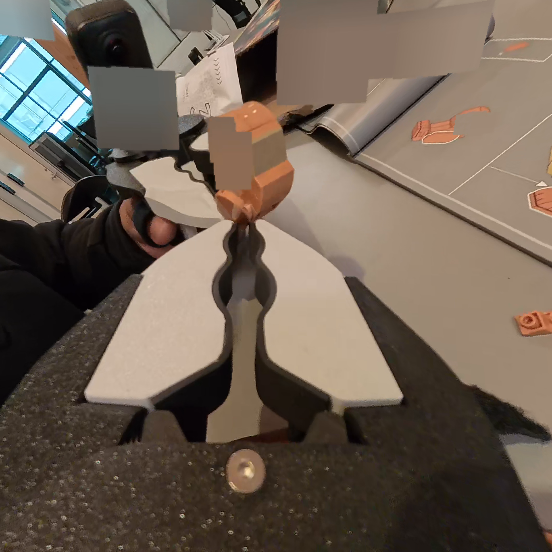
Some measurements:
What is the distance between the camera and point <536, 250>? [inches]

5.9 inches

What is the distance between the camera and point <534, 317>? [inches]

5.4 inches

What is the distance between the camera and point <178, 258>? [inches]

3.9 inches

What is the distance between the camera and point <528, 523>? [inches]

2.2 inches

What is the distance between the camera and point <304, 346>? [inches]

3.0 inches

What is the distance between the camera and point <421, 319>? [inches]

6.5 inches

